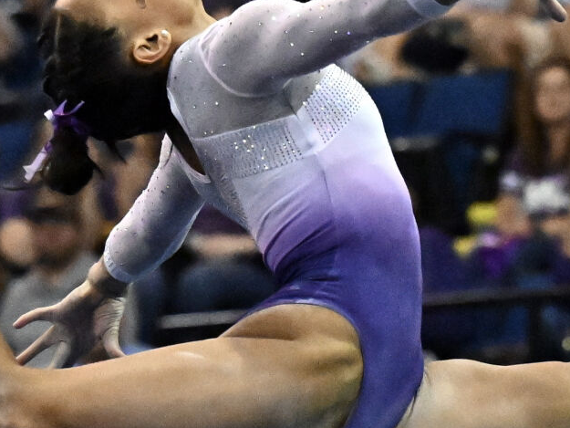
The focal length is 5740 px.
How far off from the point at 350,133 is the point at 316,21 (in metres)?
0.71

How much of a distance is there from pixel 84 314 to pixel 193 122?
1.38 metres

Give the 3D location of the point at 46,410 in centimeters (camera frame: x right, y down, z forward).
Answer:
(-36, 30, 873)

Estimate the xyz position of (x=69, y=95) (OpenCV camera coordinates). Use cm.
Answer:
(-35, -19, 938)

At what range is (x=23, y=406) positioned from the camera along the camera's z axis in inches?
344

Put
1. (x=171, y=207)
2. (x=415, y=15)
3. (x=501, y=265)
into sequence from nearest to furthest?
(x=415, y=15) → (x=171, y=207) → (x=501, y=265)

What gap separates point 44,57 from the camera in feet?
31.6

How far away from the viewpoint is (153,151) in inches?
772

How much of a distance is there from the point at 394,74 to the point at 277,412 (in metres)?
11.9

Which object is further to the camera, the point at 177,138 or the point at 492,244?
the point at 492,244

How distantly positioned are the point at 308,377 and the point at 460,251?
1065 cm

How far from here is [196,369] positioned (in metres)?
8.78

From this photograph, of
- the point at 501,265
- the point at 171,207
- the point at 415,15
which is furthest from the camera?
the point at 501,265

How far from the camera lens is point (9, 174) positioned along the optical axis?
21.5m

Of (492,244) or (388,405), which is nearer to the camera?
(388,405)

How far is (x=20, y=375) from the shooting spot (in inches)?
346

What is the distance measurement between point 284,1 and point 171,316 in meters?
9.71

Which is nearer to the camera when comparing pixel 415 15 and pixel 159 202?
pixel 415 15

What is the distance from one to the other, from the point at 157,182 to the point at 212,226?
9.27 m

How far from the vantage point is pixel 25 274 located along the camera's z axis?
63.1ft

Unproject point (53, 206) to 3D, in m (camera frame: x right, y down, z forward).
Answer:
(-0.75, -0.02, 18.47)

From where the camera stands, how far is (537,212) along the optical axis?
18.4 m

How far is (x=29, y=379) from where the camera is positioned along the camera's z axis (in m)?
8.77
